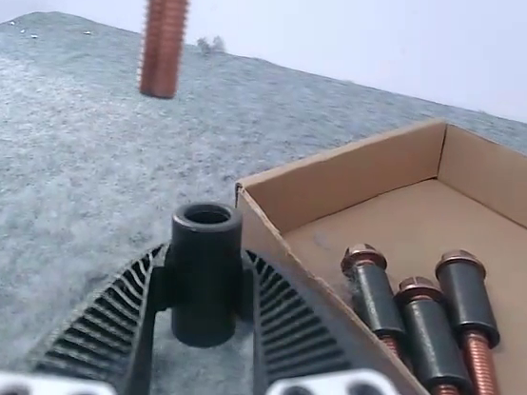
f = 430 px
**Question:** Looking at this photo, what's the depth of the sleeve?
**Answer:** 5 inches.

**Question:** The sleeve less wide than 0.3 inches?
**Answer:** No.

